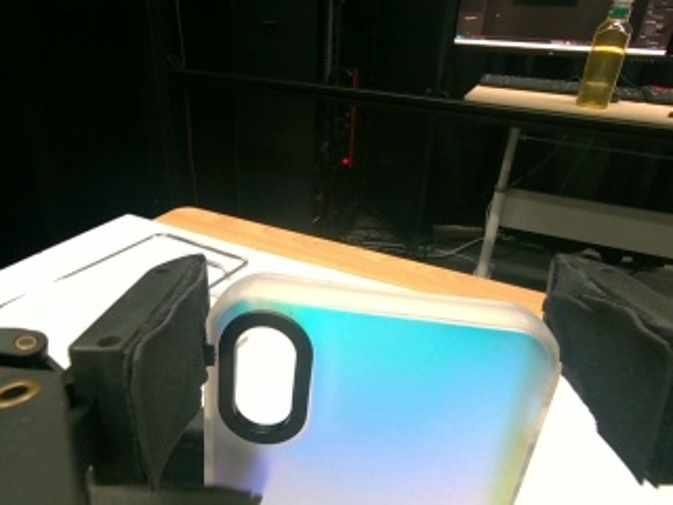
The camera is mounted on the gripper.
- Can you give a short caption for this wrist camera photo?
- Iridescent phone case between gripper jaws
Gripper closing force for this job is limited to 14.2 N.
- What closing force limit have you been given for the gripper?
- The closing force limit is 14.2 N.
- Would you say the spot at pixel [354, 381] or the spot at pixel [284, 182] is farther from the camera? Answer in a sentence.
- Of the spot at pixel [354, 381] and the spot at pixel [284, 182], the more remote from the camera is the spot at pixel [284, 182].
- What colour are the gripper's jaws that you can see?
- Black
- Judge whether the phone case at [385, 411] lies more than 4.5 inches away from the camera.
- no
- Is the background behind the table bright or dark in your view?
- Mostly dark
